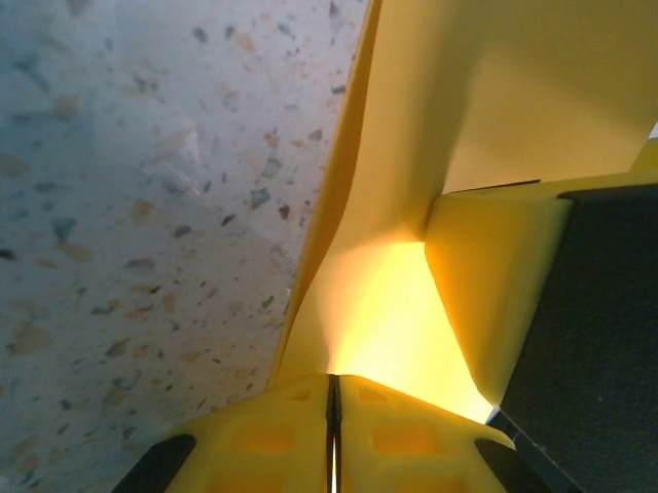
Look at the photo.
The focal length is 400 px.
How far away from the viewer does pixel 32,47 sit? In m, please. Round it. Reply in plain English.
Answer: I'd say 0.03 m.
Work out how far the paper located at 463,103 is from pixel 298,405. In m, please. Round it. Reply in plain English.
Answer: About 0.07 m.
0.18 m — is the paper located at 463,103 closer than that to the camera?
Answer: yes
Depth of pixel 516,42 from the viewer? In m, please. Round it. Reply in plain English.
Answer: About 0.08 m from the camera.
